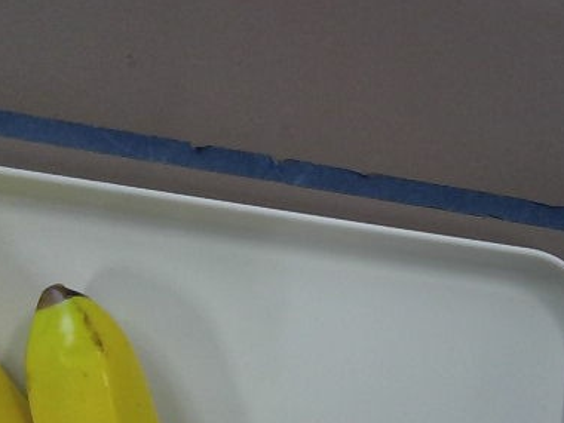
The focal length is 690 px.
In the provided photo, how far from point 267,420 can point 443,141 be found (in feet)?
0.414

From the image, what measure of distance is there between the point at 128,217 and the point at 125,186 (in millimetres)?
12

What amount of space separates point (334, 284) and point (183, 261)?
57 mm

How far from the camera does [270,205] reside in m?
0.265

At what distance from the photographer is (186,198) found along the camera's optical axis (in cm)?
25.7

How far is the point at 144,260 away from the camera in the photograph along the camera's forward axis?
260mm

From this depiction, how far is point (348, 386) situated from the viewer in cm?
25.3

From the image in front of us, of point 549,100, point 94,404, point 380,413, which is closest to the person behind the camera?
point 94,404

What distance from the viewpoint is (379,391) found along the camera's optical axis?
252mm

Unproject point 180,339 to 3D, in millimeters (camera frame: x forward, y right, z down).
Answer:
(256, -37, 47)

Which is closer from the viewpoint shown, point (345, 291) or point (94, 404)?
point (94, 404)

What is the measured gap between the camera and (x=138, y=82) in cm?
27.3

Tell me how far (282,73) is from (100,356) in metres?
0.126

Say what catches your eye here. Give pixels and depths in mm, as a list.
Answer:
- plate (391, 408): 251 mm

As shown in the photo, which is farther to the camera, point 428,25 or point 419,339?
point 428,25

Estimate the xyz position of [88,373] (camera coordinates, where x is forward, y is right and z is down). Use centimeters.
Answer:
(21.9, -6.0, 5.1)

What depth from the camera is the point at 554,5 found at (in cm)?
28.0

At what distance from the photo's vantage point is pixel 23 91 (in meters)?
0.272
